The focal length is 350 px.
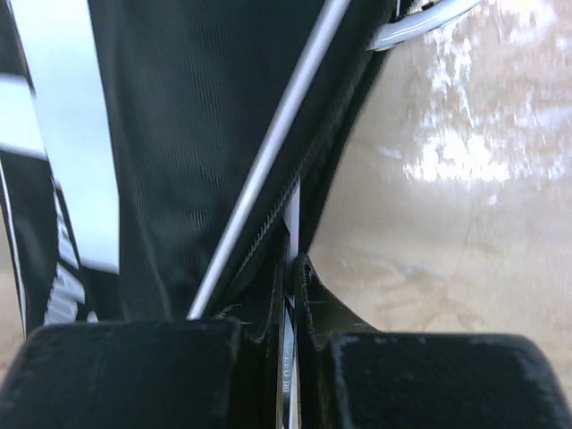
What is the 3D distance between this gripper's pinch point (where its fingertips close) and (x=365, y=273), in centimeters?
5.9

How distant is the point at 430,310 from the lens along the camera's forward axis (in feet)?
0.64

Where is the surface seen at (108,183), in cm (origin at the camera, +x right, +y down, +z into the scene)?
(-7.7, -1.5, 14.5)

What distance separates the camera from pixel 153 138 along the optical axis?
0.13 meters

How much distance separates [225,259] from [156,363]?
10.1cm

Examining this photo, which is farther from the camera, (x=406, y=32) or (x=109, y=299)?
(x=109, y=299)

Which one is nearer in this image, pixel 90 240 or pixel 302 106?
pixel 302 106

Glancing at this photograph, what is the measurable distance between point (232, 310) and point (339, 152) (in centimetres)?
10.1

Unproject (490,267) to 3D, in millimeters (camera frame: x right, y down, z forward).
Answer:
(101, 24, 179)

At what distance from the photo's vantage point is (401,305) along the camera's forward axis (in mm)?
196

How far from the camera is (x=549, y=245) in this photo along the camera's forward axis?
0.17 meters

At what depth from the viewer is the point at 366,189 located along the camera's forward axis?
172mm

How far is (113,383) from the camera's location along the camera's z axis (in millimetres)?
30

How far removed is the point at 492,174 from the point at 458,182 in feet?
0.05

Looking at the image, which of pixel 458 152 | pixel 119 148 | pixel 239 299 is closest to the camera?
pixel 239 299

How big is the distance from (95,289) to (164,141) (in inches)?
3.48

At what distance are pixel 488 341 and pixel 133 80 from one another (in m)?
0.13

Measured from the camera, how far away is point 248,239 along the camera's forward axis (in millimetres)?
128

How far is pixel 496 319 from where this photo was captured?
0.19 meters

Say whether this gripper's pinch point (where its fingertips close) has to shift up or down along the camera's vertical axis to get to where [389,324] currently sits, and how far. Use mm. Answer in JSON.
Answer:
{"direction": "down", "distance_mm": 43}

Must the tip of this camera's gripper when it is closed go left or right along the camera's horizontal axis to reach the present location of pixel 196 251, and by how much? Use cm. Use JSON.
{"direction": "left", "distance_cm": 3.6}

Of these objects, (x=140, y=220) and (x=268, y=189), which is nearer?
(x=268, y=189)

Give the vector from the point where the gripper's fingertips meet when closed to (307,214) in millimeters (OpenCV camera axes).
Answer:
(9, -21, 23)

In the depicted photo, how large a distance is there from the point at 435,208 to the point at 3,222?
250 mm

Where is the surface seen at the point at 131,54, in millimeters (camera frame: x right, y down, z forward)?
(-57, -58, 122)

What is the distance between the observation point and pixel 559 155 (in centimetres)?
15.2

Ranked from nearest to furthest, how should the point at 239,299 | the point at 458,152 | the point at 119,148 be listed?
the point at 239,299
the point at 119,148
the point at 458,152
